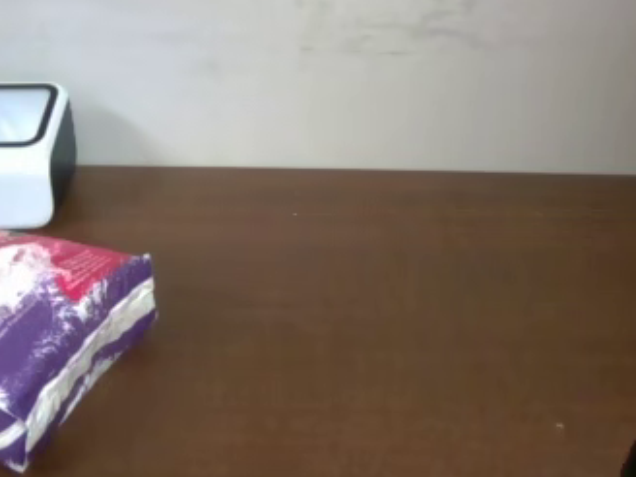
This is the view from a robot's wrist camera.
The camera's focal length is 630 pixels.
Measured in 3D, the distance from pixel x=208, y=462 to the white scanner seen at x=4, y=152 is 31.6 cm.
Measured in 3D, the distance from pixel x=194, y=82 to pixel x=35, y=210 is 18.7 cm.
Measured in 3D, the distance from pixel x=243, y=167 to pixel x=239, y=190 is 5.4 cm.
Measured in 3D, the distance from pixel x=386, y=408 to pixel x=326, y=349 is 5.8 cm.
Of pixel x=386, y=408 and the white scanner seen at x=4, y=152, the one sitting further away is the white scanner seen at x=4, y=152.
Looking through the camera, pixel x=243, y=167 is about 62.5 cm away.
